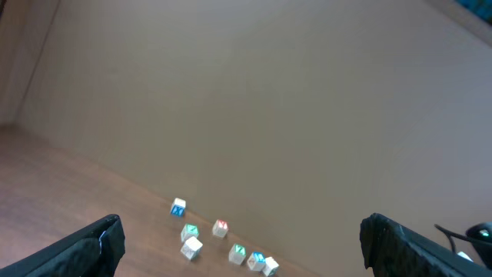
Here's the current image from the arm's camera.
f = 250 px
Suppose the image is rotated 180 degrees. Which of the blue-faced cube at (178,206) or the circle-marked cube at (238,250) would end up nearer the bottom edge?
the blue-faced cube

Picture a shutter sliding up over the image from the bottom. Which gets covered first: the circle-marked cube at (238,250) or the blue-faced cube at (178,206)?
the circle-marked cube

